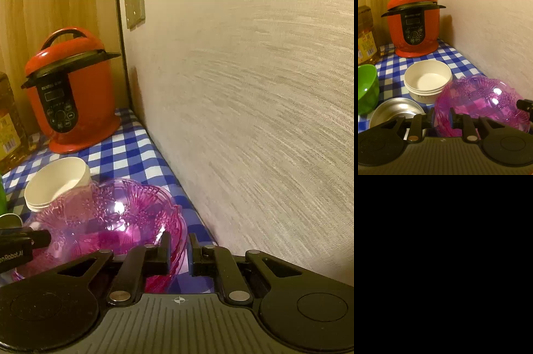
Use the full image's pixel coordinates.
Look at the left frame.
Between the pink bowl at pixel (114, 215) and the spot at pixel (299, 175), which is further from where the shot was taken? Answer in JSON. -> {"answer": "pink bowl at pixel (114, 215)"}
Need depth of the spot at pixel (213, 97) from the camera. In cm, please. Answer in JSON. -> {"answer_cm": 15.6}
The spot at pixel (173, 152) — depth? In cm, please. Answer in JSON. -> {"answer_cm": 32.2}
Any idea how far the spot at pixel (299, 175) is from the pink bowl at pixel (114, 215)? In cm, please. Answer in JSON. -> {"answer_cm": 21.7}
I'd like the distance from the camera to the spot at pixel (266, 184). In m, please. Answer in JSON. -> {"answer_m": 0.122}
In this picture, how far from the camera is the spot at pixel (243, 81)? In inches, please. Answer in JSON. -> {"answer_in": 4.4}
